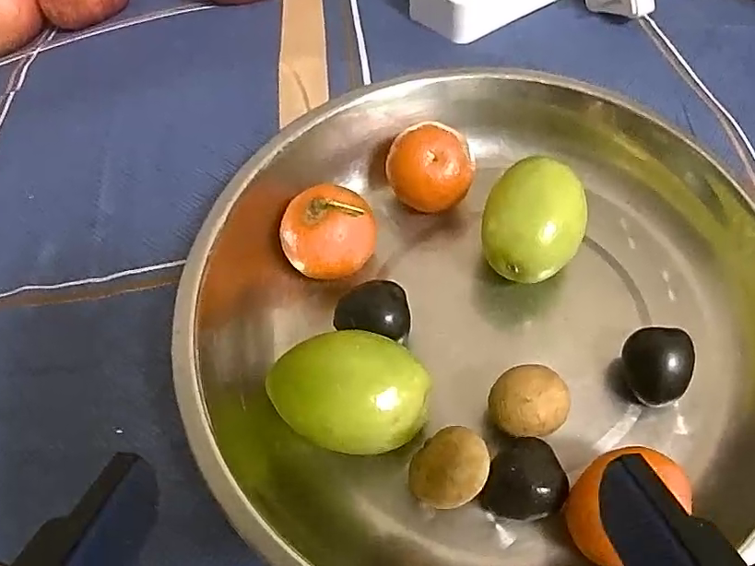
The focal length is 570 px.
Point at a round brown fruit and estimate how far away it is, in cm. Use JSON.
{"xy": [527, 398], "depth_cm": 17.1}
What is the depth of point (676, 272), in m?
0.215
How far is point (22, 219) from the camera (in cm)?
25.3
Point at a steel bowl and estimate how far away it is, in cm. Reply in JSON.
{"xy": [677, 248], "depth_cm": 21.9}
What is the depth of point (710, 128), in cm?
26.1
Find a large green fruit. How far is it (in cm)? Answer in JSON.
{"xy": [348, 390], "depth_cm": 16.8}
